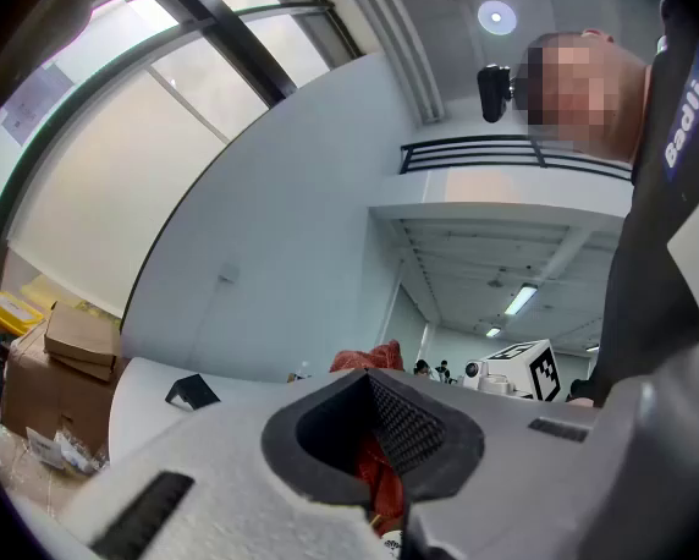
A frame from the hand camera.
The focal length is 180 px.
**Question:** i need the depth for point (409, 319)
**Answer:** 373 cm

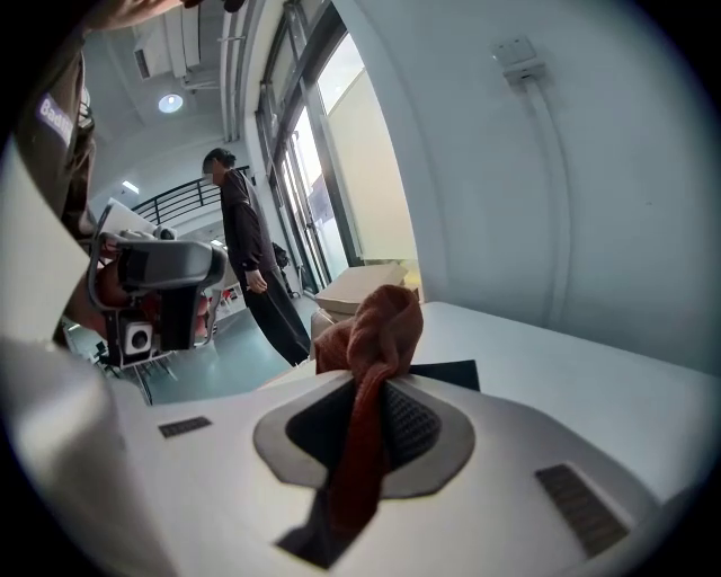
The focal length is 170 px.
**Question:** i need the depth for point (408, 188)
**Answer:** 42 cm

